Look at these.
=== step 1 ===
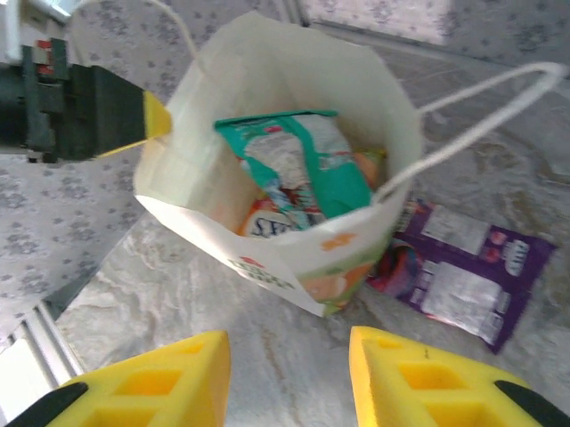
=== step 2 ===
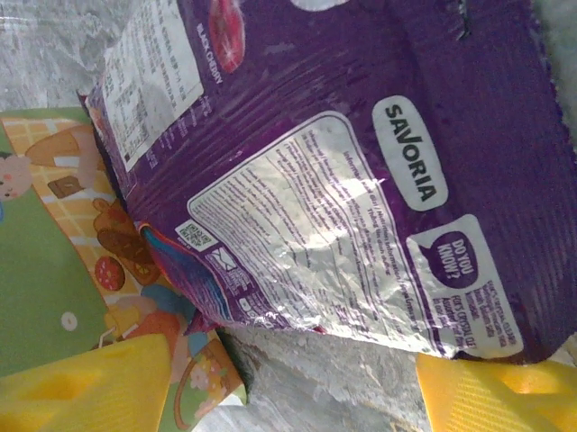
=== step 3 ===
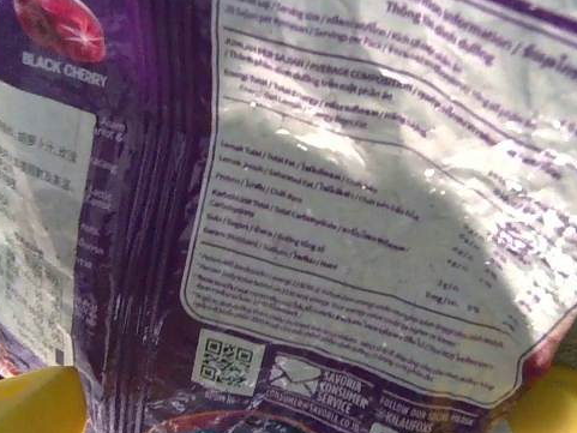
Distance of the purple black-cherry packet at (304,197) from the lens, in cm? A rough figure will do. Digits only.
7
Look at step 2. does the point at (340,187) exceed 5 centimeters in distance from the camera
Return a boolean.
true
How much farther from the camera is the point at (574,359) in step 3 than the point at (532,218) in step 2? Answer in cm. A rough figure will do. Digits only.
2
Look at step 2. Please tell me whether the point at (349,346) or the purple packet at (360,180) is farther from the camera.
point at (349,346)
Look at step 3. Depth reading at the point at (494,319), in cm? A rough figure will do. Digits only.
7
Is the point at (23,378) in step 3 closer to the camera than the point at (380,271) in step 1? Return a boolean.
true
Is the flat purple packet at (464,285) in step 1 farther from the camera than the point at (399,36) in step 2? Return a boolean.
true
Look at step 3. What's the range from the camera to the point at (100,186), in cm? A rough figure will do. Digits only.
8
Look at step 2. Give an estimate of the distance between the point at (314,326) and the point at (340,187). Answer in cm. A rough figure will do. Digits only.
6
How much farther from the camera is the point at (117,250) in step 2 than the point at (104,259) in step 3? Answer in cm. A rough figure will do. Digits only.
7
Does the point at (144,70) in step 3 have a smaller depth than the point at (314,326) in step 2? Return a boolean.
true
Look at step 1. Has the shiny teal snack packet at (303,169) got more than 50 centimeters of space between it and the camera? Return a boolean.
false
